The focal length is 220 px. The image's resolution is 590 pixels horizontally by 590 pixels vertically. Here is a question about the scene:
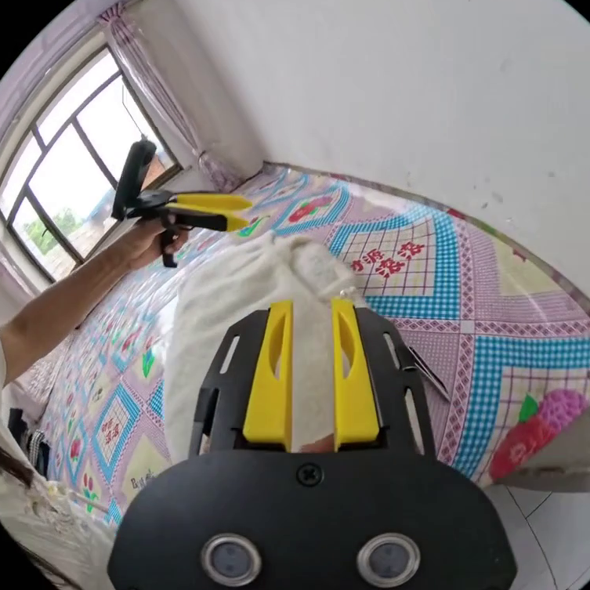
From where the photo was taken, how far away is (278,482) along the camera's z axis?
4.1cm

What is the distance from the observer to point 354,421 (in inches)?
2.35

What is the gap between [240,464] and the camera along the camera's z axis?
0.045 meters

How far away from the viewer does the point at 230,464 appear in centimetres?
4.5

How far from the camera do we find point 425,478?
0.036m

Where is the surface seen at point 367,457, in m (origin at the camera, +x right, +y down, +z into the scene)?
(0.017, 0.041, 0.044)

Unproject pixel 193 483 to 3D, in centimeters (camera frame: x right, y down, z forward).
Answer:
(-2.7, 4.6, 4.0)

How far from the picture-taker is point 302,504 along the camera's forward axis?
0.036 m

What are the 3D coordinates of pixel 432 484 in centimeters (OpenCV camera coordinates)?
(3.3, 4.6, 3.4)

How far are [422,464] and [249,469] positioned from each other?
44 mm

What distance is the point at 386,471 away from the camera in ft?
0.131

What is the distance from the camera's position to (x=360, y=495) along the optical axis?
3.6cm

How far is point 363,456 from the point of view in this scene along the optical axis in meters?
0.045
